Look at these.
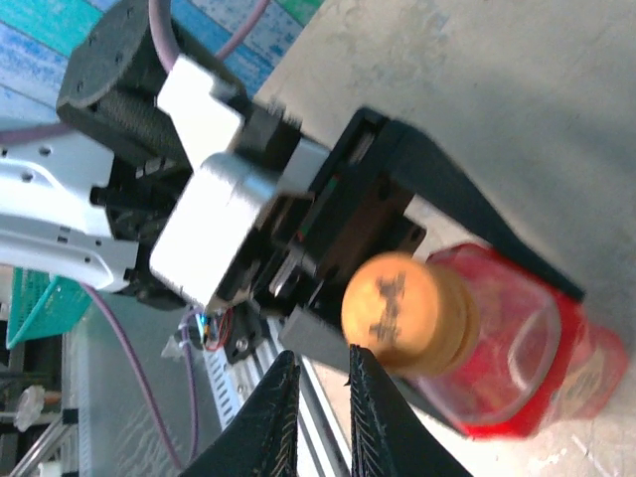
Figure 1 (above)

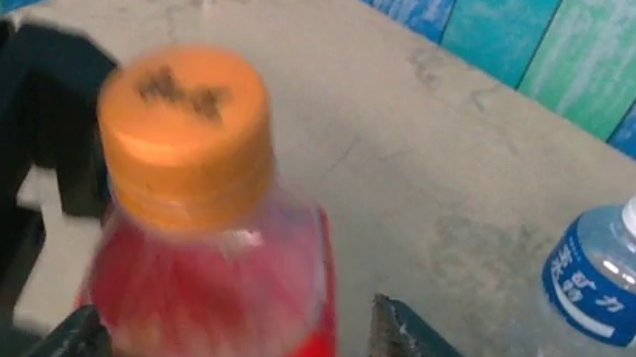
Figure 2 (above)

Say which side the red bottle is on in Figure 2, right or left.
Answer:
Left.
